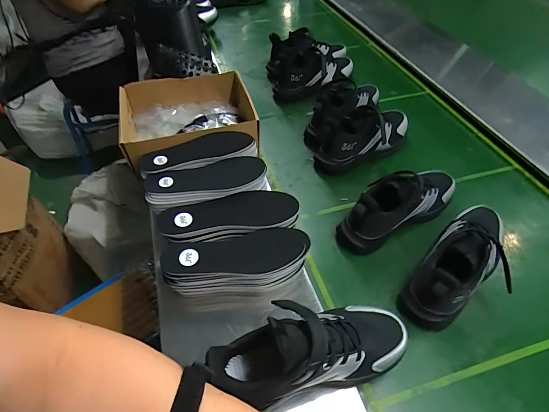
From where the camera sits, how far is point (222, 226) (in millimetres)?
508

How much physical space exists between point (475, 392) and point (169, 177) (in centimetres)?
55.0

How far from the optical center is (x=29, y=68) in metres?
1.206

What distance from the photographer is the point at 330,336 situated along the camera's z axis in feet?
1.243

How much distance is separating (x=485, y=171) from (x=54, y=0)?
126.7cm

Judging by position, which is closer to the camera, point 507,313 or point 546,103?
point 507,313

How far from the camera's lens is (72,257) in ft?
4.063

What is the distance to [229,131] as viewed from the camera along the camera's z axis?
63.6 centimetres

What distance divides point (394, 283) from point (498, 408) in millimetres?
202

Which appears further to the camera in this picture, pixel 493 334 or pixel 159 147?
pixel 159 147

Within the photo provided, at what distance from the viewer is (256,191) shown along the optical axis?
554mm

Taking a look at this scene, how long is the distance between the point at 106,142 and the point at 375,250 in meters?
1.599

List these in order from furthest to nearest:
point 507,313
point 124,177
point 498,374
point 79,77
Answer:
point 124,177 → point 79,77 → point 507,313 → point 498,374

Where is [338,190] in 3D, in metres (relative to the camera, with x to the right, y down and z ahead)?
(0.135, -0.032, 0.683)

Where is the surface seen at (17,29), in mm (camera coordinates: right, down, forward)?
(-872, -599, 1100)

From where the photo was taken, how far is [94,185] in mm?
1324

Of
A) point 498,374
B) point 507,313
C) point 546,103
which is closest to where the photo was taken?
point 498,374

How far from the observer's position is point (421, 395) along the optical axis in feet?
1.434

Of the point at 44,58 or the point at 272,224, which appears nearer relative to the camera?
the point at 272,224

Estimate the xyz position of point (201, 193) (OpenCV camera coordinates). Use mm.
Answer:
(-120, -21, 534)

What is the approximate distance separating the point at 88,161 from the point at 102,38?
0.768 metres

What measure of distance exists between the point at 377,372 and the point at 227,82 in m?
0.656

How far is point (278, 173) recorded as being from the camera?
0.732 m
